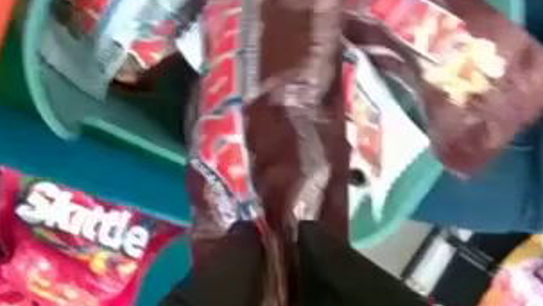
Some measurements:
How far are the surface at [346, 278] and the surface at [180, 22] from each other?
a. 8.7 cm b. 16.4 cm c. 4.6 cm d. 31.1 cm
a.
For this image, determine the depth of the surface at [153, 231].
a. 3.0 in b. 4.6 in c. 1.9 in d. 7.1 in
d.
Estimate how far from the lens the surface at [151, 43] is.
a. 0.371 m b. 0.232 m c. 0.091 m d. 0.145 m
d.
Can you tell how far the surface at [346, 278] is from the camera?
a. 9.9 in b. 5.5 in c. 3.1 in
c.
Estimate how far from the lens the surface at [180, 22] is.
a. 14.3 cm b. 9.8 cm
a.
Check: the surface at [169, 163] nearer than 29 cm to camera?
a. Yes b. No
a.
